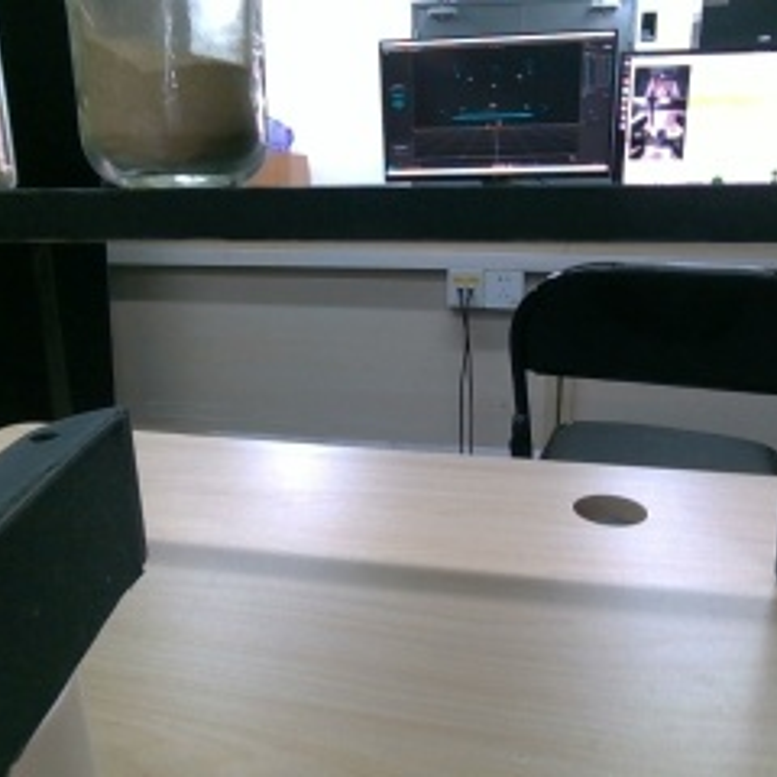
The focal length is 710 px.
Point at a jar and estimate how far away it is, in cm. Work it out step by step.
Location: (163, 53)
Edges: (79, 93), (263, 93)
Size in pixels = 263 - 79 = 184 px
Actual size ≈ 5.4 cm
Distance from the camera = focal length · actual size / size in pixels = 710 · 5.4 / 184 = 20.8 cm
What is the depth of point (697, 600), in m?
0.381
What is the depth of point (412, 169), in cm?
187.5
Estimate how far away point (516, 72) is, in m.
1.754
